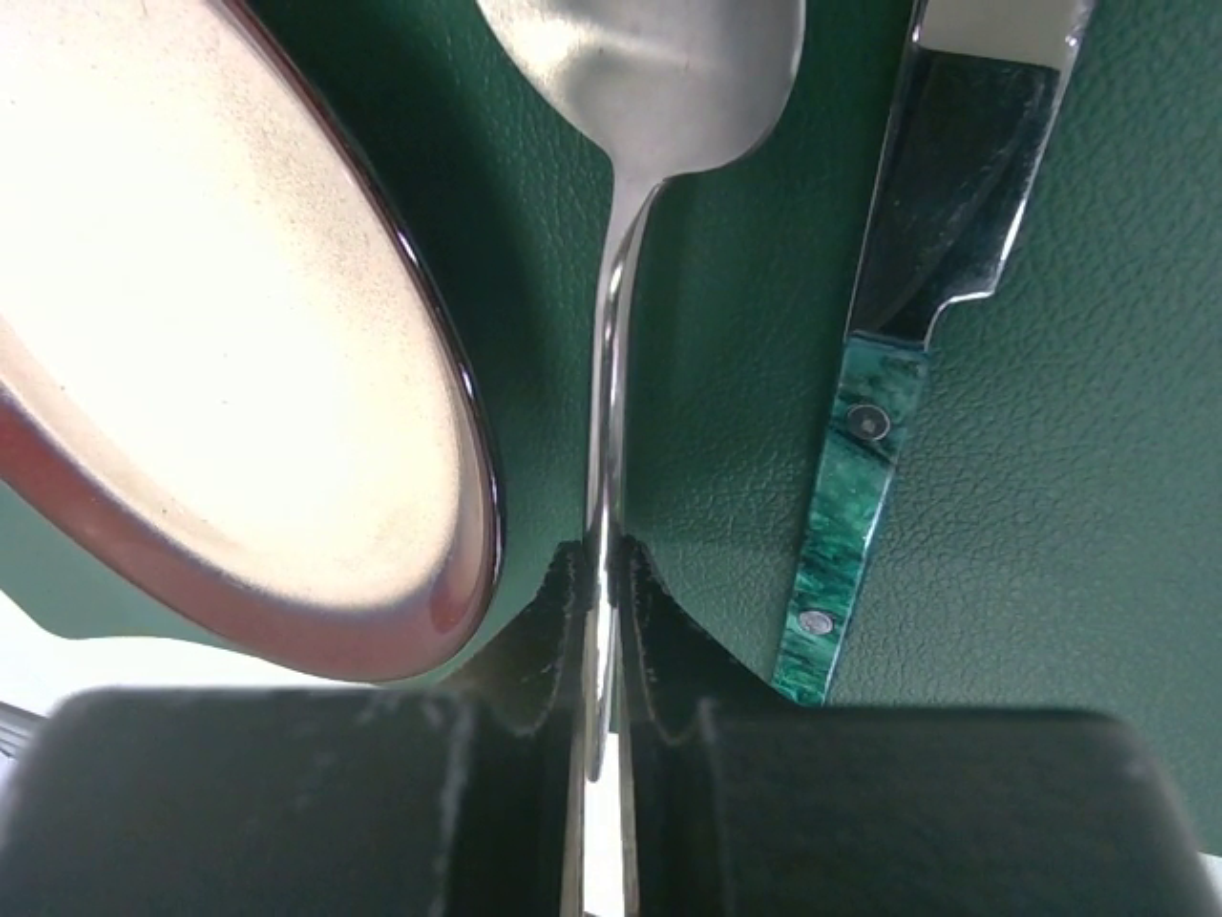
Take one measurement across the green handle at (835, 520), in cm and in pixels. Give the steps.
True span ~ 1.1 cm
Endpoints: (807, 514), (874, 529)
Span in pixels = sqrt((874 - 807)**2 + (529 - 514)**2) = 69 px
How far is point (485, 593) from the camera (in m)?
0.151
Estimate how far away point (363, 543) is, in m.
0.186
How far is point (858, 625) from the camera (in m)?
0.146
